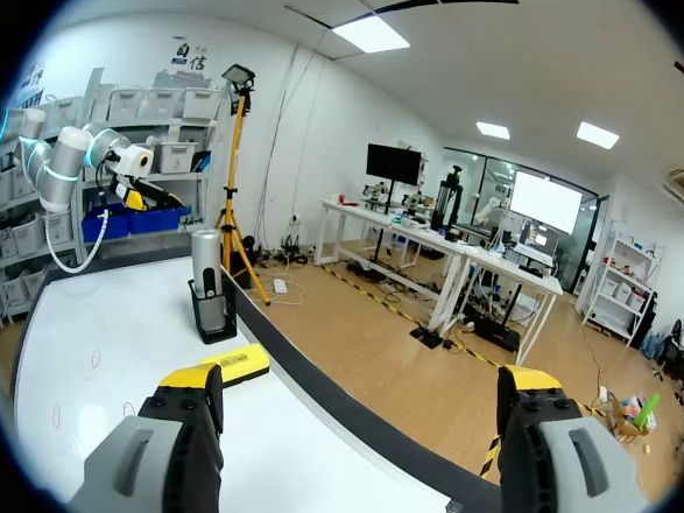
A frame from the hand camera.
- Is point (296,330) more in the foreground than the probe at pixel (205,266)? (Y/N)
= N
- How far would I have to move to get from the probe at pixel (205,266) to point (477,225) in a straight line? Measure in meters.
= 3.208
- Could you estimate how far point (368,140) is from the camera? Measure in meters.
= 3.505
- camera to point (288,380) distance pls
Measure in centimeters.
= 34.5
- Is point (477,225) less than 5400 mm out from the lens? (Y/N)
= Y
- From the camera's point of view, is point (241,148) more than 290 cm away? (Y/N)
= N
